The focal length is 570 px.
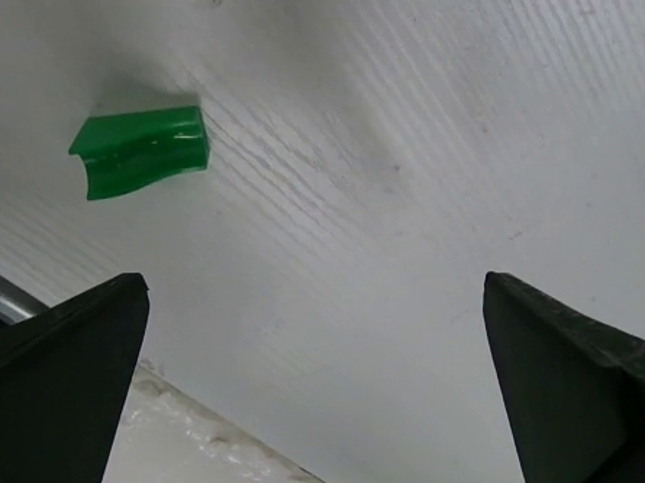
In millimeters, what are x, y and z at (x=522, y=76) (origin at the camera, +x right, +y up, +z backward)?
(57, 47, -159)

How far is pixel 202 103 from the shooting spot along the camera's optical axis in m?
0.158

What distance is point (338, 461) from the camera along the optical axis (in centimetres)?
27.2

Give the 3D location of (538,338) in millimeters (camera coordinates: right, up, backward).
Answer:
(42, -19, -109)

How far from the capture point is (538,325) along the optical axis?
11.0 centimetres

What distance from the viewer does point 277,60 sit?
0.152 meters

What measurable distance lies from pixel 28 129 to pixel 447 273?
0.465 feet

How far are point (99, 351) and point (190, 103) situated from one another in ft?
0.236

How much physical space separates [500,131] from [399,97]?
0.112 ft

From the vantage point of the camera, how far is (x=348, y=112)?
6.40 inches

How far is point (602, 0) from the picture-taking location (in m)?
0.148

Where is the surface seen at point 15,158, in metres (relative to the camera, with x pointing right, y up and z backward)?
(-0.089, 0.024, -0.164)

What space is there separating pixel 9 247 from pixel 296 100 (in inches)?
4.12

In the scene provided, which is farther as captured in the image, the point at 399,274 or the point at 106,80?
the point at 399,274

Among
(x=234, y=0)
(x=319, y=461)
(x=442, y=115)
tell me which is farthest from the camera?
(x=319, y=461)

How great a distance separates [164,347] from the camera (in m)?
0.216

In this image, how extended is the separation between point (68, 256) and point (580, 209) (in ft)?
0.563

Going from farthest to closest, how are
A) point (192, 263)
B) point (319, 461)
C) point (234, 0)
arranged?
point (319, 461) → point (192, 263) → point (234, 0)

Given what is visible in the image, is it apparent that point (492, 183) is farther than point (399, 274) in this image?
No

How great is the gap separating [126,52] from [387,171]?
0.082 meters

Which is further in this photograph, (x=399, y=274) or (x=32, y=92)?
(x=399, y=274)

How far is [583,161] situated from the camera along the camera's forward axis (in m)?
0.179

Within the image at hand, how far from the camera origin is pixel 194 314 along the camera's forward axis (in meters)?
0.206
